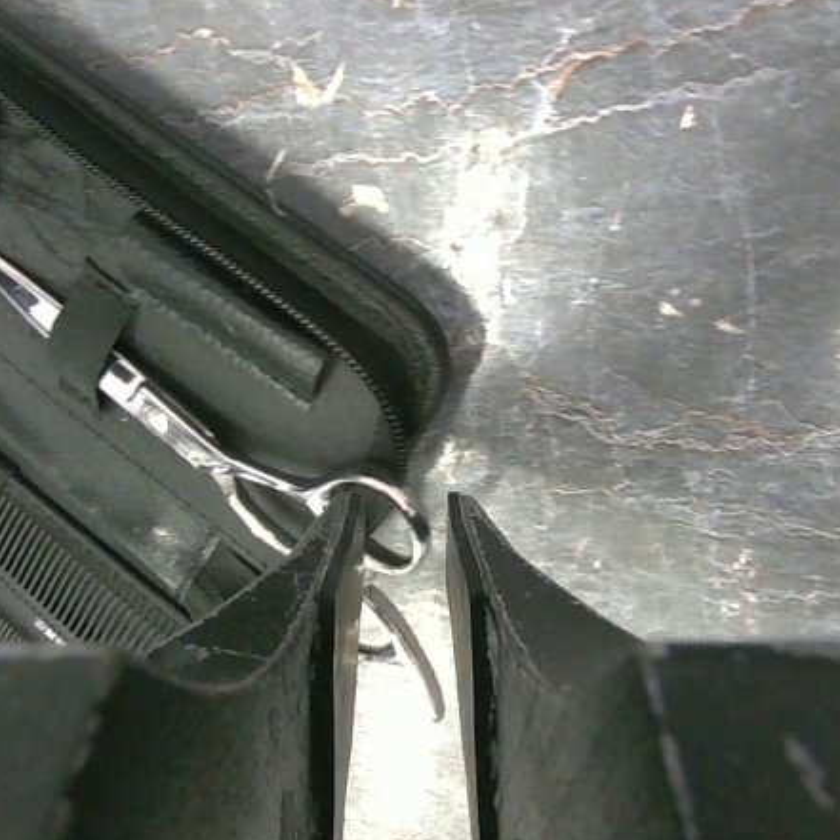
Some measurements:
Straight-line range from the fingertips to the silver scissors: 7.4 cm.
